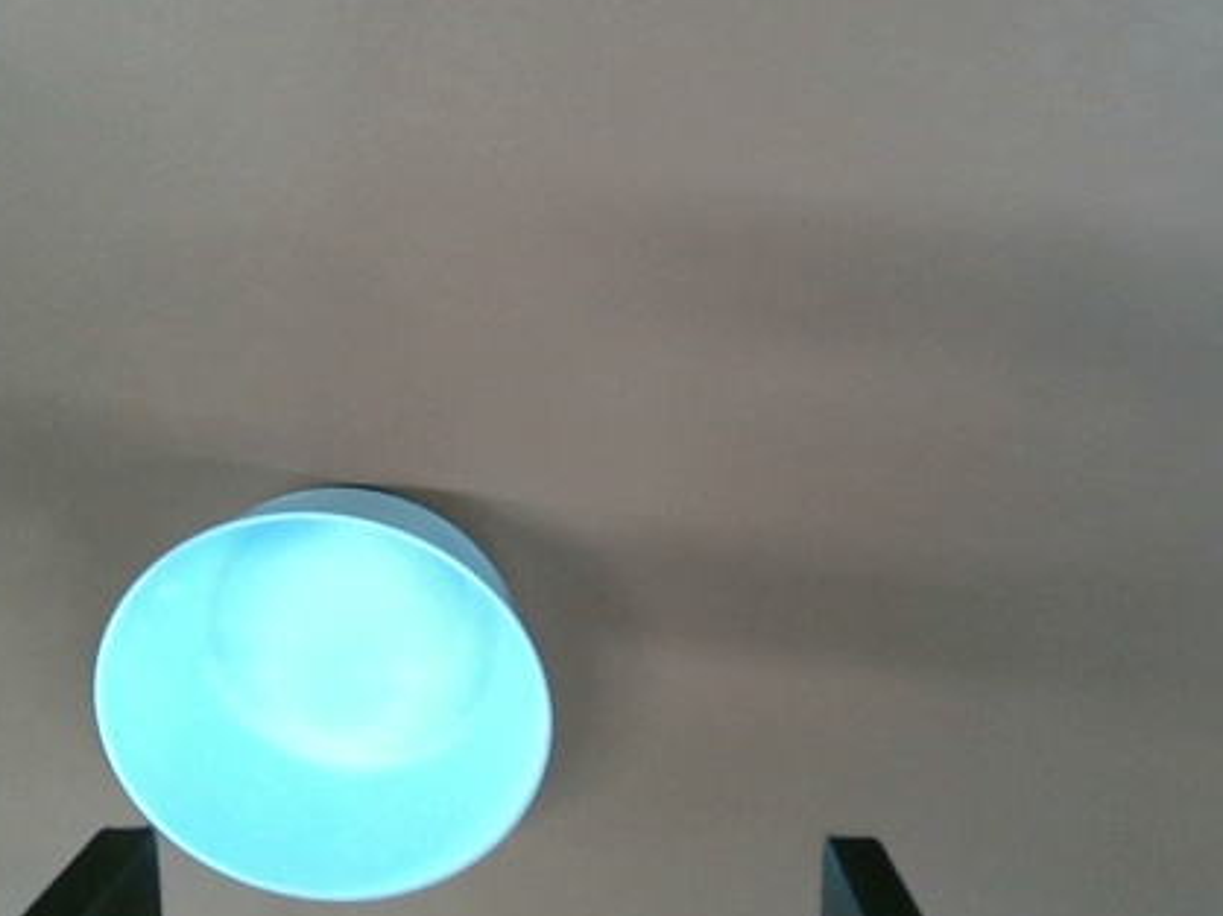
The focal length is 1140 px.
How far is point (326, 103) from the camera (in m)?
0.29
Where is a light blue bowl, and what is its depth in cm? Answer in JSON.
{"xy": [323, 692], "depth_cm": 34.4}
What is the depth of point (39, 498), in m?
0.33
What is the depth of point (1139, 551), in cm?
32.5
